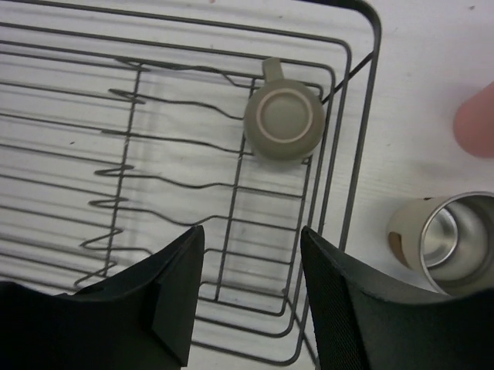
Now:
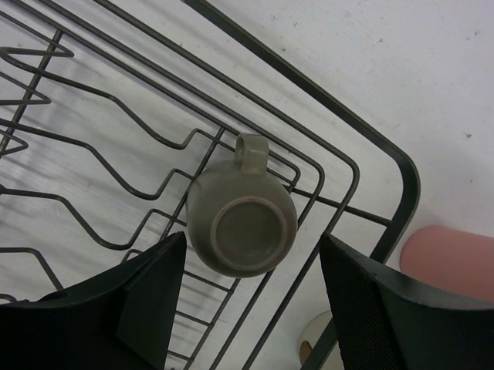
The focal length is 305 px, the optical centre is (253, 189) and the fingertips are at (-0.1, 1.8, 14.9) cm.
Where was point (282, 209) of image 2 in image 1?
[300, 91]
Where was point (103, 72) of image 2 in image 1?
[171, 82]
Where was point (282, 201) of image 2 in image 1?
[298, 86]
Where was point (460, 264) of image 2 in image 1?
out of view
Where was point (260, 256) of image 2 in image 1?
[299, 128]
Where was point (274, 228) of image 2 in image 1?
[299, 104]
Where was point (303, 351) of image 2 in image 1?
[393, 242]
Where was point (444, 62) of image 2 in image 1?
out of view
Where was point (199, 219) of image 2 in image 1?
[250, 127]
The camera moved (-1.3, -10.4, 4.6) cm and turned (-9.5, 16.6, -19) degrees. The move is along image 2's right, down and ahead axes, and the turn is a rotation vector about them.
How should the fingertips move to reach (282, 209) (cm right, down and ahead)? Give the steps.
In image 1: (300, 91)
Lens distortion: small
Corrected for the turn = (300, 91) rotated by (9.5, -16.6, 19) degrees = (252, 42)
Shift in y = 42 - 209 = -167 px
Pixels from centre = 42 - 189 = -147 px
Depth = (focal length · move down - pixels from centre · move ahead) / shift = (305 · (-10.4) - (-147) · 4.6) / (-167) = (-3172 - (-676.2)) / (-167) = -2495.8 / (-167) = 14.9 cm
Right of the camera = (x - centre x) · depth / focal length = (282 - 253) · 14.9 / 305 = 1.4 cm
Down from the camera = (y - centre y) · depth / focal length = (209 - 189) · 14.9 / 305 = 1.0 cm
From the fingertips = (right, down, depth) - fingertips = (1.4, 1.0, 14.9) - (-0.1, 1.8, 14.9) = (1.5, -0.8, 0.0) cm
Between the fingers? maybe
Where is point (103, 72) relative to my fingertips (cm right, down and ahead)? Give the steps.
In image 1: (171, 82)
Lens distortion: small
Corrected for the turn = (171, 82) rotated by (9.5, -16.6, 19) degrees = (114, -38)
Shift in y = -38 - 72 = -110 px
Pixels from centre = -38 - 189 = -227 px
Depth = (focal length · move down - pixels from centre · move ahead) / shift = (305 · (-10.4) - (-227) · 4.6) / (-110) = (-3172 - (-1044.2)) / (-110) = -2127.8 / (-110) = 19.3 cm
Right of the camera ≈ -9.6 cm
Down from the camera ≈ -7.6 cm
From the fingertips = (right, down, depth) - fingertips = (-9.6, -7.6, 19.3) - (-0.1, 1.8, 14.9) = (-9.5, -9.4, 4.4) cm
Between the fingers? no
